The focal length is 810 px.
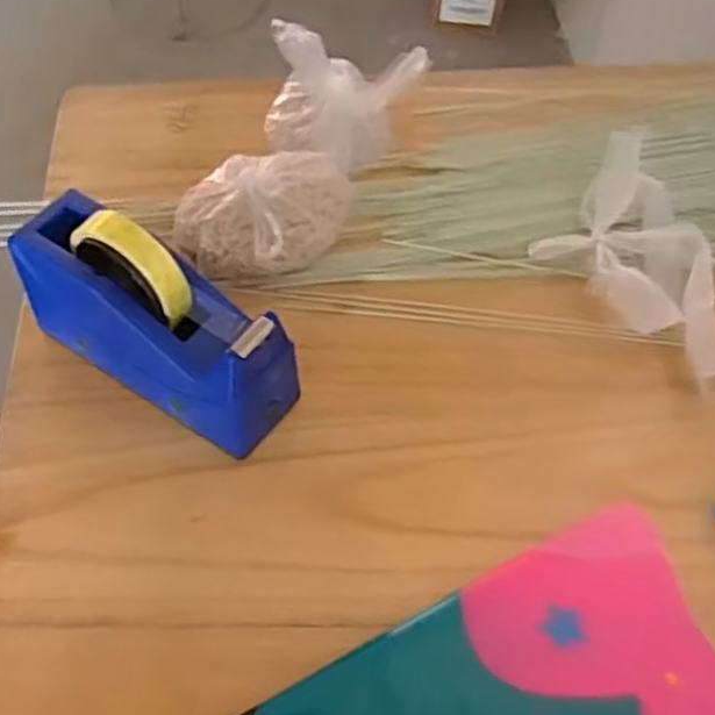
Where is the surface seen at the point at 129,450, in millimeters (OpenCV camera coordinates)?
(-165, 68, 562)

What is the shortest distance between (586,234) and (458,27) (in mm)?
1284

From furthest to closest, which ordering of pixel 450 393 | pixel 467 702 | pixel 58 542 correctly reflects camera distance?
pixel 450 393 > pixel 58 542 > pixel 467 702

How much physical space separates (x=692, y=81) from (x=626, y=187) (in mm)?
226

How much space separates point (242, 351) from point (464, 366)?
0.650 feet

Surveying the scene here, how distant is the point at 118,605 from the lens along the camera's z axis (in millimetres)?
480

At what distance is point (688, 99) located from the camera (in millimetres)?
819

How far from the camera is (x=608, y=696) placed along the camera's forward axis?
46.1 centimetres

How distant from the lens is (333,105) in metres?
0.715

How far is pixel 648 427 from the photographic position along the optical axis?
58.8 centimetres

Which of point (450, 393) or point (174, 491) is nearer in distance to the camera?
point (174, 491)

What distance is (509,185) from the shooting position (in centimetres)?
70.9

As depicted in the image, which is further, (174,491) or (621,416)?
(621,416)

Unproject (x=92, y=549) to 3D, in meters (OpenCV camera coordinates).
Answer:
(-0.174, 0.126, 0.500)

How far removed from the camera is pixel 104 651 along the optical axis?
0.462 meters

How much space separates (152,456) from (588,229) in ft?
1.257

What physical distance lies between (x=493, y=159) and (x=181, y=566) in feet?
1.420

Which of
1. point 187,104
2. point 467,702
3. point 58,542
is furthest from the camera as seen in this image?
point 187,104

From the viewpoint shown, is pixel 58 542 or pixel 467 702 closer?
pixel 467 702

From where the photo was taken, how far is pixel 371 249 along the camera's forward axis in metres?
0.677

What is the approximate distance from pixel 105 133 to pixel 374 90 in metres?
0.246

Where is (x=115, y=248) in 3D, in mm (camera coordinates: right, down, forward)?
(-154, -66, 509)

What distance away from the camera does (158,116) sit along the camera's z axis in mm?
772
